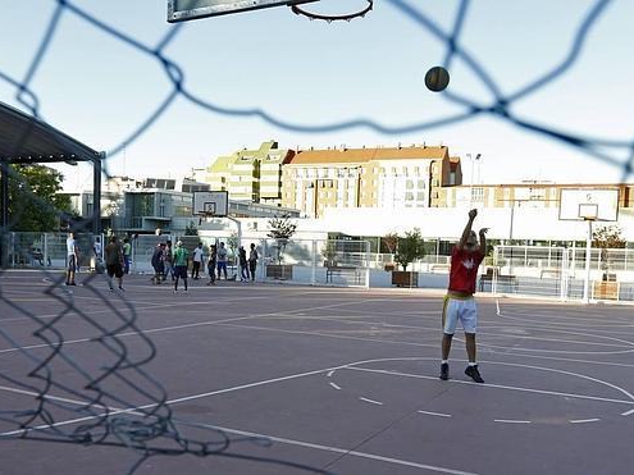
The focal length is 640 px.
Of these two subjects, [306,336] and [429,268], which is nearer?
[306,336]

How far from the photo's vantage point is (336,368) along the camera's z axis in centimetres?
799

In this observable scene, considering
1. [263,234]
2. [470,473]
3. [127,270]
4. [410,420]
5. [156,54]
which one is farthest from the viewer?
[263,234]

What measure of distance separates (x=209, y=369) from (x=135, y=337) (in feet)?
8.96

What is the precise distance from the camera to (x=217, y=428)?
5154mm

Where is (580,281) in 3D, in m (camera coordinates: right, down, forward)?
(11.07, 1.83, 26.65)

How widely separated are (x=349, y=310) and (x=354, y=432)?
11.5 m

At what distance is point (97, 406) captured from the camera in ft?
18.9

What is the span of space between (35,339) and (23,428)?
471cm

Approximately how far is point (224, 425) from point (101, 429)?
0.95 m

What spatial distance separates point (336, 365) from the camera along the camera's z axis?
8184 mm

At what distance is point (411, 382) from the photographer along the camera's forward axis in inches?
287

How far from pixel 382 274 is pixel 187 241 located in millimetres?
10665

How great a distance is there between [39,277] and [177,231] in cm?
3763

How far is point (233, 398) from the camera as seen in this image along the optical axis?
6166 mm

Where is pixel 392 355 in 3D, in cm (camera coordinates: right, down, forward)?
(109, 170, 924)

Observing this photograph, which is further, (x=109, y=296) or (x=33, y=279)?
(x=33, y=279)

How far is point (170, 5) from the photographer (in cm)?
305

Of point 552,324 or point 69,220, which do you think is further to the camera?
point 552,324

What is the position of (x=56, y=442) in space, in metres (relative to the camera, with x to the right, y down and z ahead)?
(-1.87, 1.47, 4.66)

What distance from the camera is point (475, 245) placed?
300 inches

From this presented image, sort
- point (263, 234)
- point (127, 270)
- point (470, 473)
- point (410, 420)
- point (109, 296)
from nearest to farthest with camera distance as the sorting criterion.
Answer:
1. point (470, 473)
2. point (410, 420)
3. point (109, 296)
4. point (127, 270)
5. point (263, 234)

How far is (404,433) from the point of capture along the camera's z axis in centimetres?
514
